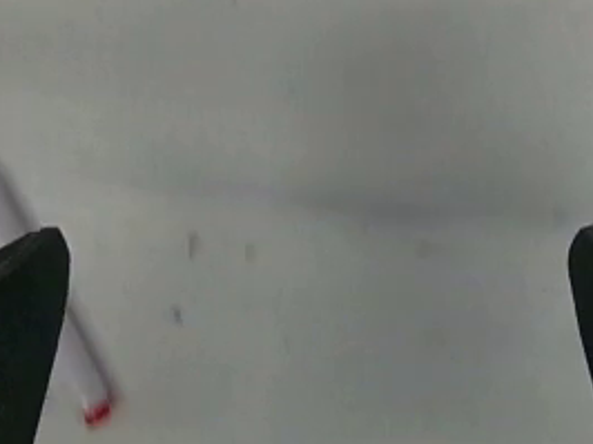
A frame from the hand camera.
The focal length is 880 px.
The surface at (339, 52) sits 8.5 in from the camera.
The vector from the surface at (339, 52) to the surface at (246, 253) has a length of 2.3 in.
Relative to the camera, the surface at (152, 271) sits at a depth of 9.4 in.
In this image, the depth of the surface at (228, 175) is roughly 9.0 in.
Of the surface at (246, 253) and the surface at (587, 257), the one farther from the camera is the surface at (246, 253).
